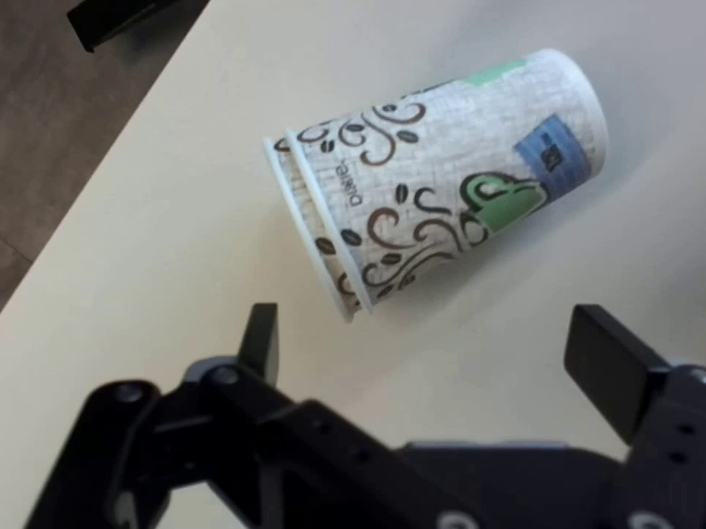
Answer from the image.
Q1. Say the depth of point x=582, y=31.
A1. Point x=582, y=31 sits about 10.5 inches away.

Q2. Pick the nearer of the white desk located at x=140, y=294 and point x=493, y=111.
A2. Point x=493, y=111 is in front.

Q3. Estimate the distance that separates point x=493, y=111 and the white desk located at x=140, y=294.
A3. They're about 8.4 inches apart.

Q4. which one is more distant point x=274, y=494 or point x=544, y=54
A4. Point x=544, y=54, I'd say.

Q5. Am I right that point x=263, y=121 is closer to the camera than point x=369, y=438, or not? True or false?
A5. false

Q6. Please determine how far apart point x=544, y=54 and point x=454, y=139 are.
A6. About 2.3 inches apart.

